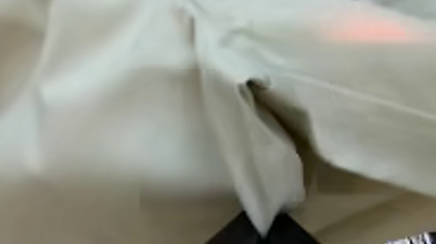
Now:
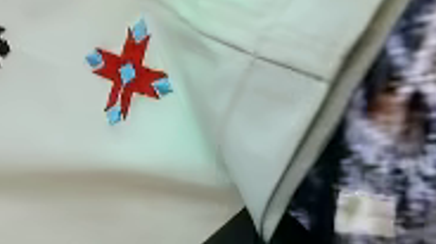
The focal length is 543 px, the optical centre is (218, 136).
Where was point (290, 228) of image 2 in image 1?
on the gripper
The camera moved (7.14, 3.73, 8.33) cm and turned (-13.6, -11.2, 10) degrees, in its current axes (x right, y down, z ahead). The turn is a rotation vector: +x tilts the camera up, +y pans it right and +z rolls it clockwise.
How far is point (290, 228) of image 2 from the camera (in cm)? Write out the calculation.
Same point in image 1: it moves with the camera, so can't triangulate
Depth ~ 14.2 cm
